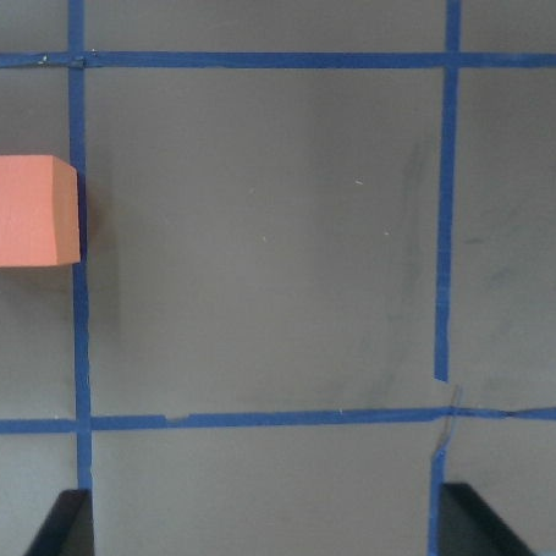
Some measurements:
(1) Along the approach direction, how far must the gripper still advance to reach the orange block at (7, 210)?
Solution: 15.4 centimeters
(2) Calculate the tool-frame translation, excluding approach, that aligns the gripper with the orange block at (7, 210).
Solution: 12.7 centimeters to the left, 8.8 centimeters up
